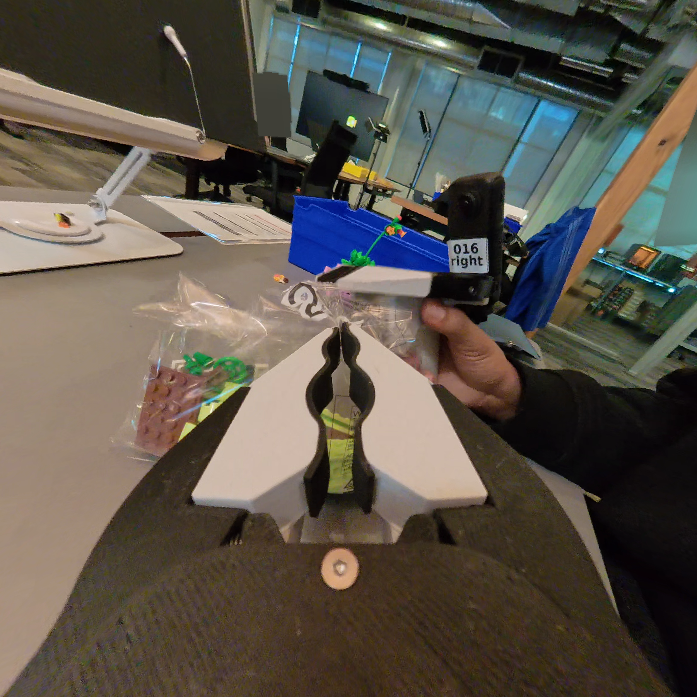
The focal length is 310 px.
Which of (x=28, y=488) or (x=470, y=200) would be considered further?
(x=470, y=200)

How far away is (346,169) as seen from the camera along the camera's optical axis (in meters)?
3.983

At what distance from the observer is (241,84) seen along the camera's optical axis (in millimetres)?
411

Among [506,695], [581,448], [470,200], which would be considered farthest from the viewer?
[581,448]

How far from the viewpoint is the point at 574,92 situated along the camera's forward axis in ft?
14.747

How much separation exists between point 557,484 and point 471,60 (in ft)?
21.605

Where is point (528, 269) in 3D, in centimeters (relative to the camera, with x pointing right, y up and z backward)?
(109.4, 47.5, -193.1)

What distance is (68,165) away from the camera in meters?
2.697

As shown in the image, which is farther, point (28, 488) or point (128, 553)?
point (28, 488)

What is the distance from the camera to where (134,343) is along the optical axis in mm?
248

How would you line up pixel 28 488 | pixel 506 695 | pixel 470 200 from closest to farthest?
1. pixel 506 695
2. pixel 28 488
3. pixel 470 200

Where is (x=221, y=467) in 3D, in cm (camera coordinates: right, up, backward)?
(-2.9, -2.7, -6.9)

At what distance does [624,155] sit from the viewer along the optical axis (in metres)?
4.488

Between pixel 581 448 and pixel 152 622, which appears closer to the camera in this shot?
pixel 152 622

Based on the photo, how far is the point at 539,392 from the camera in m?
0.287

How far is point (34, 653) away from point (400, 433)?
6.01 inches

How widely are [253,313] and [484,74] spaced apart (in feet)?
22.082

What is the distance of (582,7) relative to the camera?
11.427 ft

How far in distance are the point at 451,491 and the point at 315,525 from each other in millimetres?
138

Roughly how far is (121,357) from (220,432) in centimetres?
20.8

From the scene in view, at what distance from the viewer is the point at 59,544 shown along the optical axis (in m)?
0.131

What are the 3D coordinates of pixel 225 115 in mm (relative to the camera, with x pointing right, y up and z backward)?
(-153, 286, -392)

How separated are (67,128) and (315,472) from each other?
354mm
